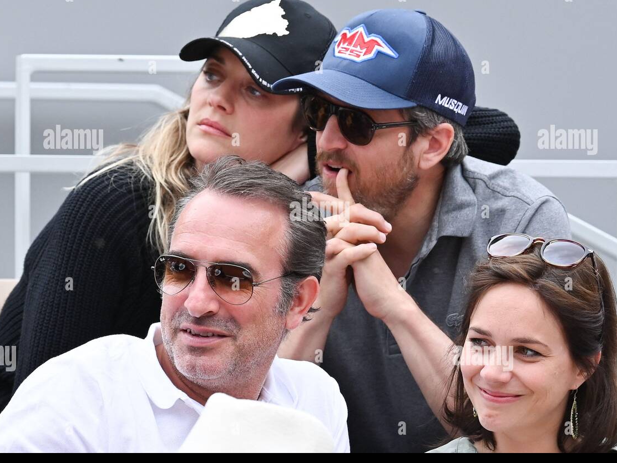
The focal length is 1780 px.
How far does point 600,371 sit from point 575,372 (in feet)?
0.39

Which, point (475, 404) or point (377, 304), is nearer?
point (475, 404)

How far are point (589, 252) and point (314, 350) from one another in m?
1.00

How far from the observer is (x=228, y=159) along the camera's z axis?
12.2ft

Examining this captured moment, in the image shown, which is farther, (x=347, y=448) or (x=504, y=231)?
(x=504, y=231)

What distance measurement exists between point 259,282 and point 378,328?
1.58m

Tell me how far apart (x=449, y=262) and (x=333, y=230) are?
18.0 inches

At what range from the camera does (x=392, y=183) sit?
4.80 meters

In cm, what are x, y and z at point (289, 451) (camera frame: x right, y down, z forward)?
(-2, 20, 158)

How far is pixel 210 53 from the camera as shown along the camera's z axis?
4.98 metres

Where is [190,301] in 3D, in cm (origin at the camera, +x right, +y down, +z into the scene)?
(-20, 12, 301)

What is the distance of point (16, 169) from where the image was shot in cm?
662

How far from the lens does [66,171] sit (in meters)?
6.70

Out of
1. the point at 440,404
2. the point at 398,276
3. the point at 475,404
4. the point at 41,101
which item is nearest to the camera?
the point at 475,404

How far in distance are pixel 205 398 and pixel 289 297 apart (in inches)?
12.6

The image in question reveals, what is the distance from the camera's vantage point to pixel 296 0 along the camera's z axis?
544 cm

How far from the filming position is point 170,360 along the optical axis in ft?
10.8

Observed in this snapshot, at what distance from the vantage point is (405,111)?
15.7 ft

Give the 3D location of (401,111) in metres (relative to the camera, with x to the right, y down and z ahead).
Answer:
(0.25, -0.32, 4.78)

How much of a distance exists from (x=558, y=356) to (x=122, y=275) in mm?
1356

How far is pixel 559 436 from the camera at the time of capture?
3.62 m

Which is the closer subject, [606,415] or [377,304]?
[606,415]

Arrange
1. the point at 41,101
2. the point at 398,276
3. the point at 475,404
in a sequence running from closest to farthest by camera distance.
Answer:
1. the point at 475,404
2. the point at 398,276
3. the point at 41,101
